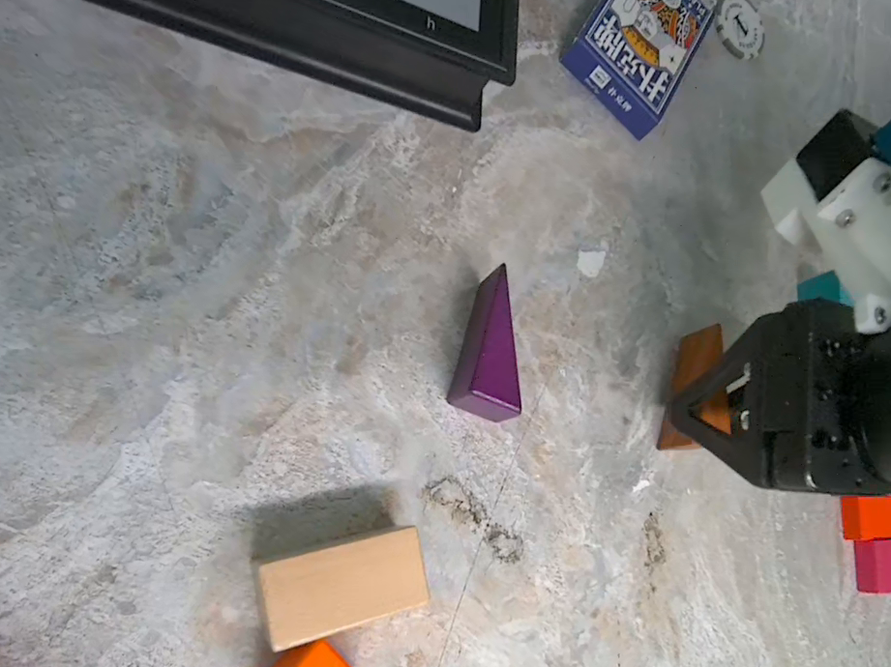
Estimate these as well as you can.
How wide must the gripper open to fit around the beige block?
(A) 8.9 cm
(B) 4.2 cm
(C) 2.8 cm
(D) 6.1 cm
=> (C)
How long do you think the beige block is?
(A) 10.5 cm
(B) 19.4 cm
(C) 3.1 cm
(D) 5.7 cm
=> (D)
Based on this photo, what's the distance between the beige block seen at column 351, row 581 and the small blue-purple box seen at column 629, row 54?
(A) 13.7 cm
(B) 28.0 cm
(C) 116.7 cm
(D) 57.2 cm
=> (B)
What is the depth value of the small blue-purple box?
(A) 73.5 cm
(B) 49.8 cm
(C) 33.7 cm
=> (C)
